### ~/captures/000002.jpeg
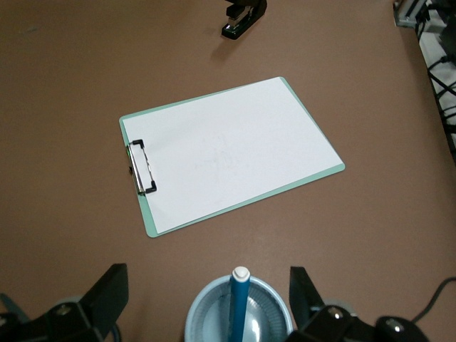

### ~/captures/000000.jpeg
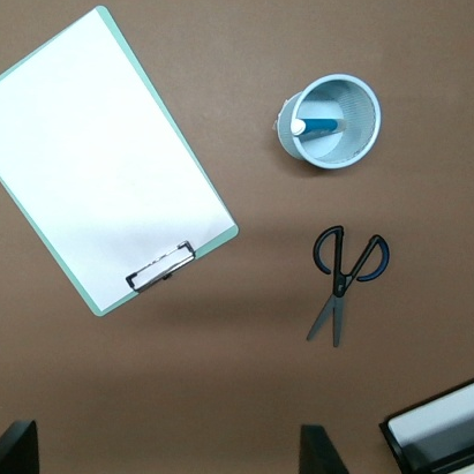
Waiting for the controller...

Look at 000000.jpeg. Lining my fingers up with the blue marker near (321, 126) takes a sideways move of 139mm right.
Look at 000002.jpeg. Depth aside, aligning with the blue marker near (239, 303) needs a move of 19mm right and 62mm down.
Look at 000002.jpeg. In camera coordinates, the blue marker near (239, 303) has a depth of 238mm.
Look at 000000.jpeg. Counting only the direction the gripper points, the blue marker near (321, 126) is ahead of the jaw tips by 328mm.
